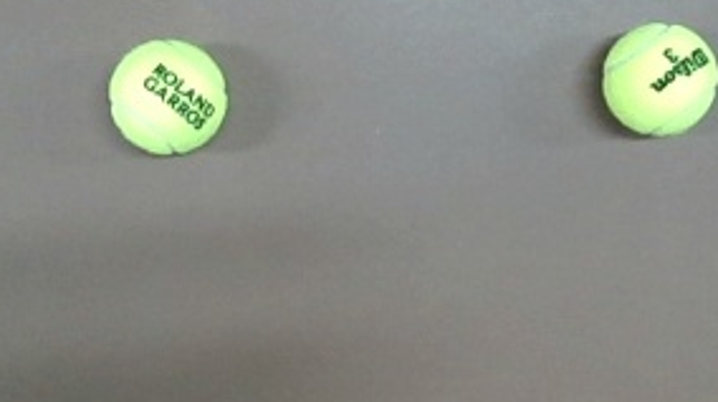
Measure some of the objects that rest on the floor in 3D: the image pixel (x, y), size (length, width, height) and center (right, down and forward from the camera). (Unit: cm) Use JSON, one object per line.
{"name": "yellow tennis ball", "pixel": [165, 97], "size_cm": [6.3, 6.1, 6.1], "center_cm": [-11.0, -6.2, 59.2]}
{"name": "yellow tennis ball", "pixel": [658, 79], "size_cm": [6.4, 6.2, 6.1], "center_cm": [18.0, -7.5, 58.8]}

